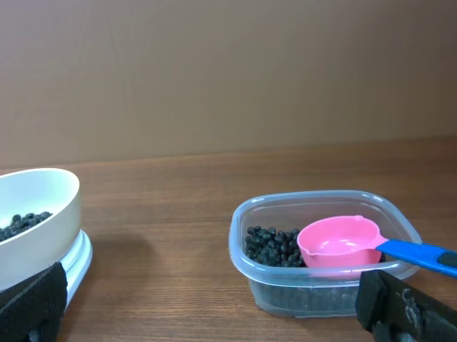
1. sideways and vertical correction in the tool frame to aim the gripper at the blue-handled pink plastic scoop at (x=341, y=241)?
right by 11.8 centimetres and down by 11.3 centimetres
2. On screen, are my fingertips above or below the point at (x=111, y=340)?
above
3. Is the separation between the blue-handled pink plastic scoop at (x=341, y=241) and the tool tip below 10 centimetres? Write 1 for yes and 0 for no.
0
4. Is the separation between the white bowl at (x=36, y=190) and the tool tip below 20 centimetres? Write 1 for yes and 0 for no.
0
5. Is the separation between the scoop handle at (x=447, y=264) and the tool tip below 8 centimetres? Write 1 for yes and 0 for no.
0
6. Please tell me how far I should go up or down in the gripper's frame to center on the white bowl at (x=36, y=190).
down by 11.7 centimetres
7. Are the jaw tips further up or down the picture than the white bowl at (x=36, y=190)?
down
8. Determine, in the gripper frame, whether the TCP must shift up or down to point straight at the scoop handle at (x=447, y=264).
down
